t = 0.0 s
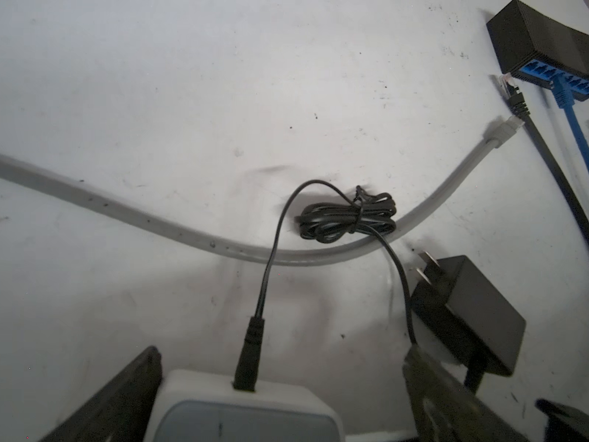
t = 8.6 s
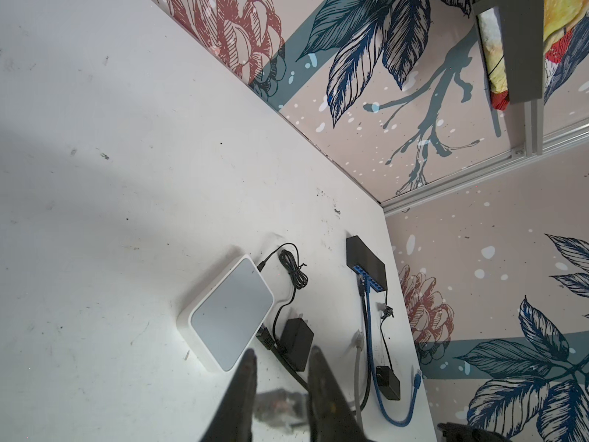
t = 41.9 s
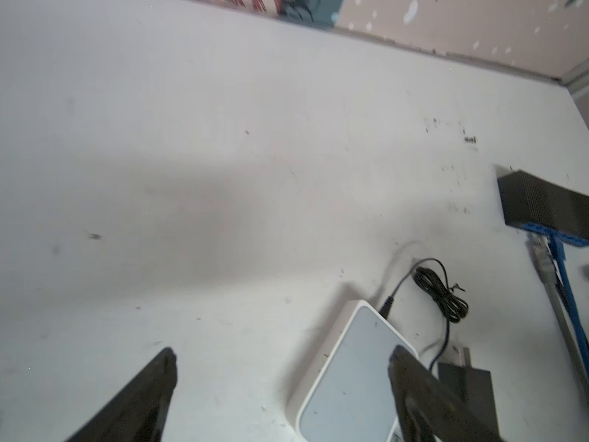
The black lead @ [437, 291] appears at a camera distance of 25.7 cm.
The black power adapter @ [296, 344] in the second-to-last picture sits 31.5 cm from the camera.
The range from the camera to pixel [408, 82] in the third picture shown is 36.3 cm.
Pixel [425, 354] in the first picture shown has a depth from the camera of 8.9 cm.
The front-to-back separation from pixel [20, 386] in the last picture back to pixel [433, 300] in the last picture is 12.1 cm.
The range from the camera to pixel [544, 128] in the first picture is 26.8 cm.
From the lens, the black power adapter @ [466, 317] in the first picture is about 12.9 cm away.
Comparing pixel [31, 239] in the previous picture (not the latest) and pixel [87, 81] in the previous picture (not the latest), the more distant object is pixel [87, 81] in the previous picture (not the latest).
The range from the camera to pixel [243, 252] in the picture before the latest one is 32.7 cm.
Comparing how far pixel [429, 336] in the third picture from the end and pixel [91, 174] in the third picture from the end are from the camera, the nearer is pixel [91, 174] in the third picture from the end.
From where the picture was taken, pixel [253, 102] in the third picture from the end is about 14.6 cm away.
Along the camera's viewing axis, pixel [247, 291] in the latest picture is 20.6 cm out.
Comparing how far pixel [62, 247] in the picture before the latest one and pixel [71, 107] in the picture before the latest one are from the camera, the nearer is pixel [62, 247] in the picture before the latest one.
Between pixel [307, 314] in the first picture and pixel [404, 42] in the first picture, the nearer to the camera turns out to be pixel [307, 314] in the first picture.
